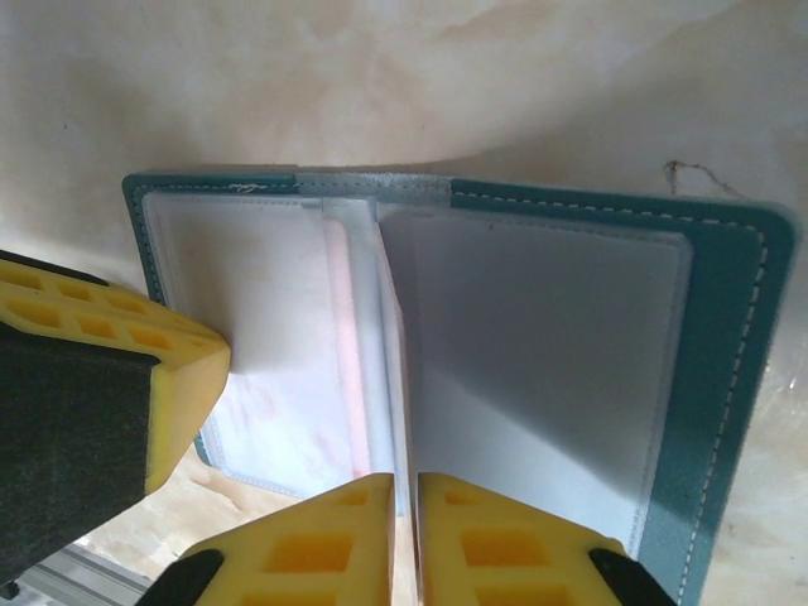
1. Moving forward 9.8 cm along where it's aimed, does the hand stay short of the pale pink card at (338, 328)? Return JSON.
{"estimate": false}
2. Is the pale pink card at (338, 328) within 1 cm of the gripper's line of approach? Return JSON.
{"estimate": false}
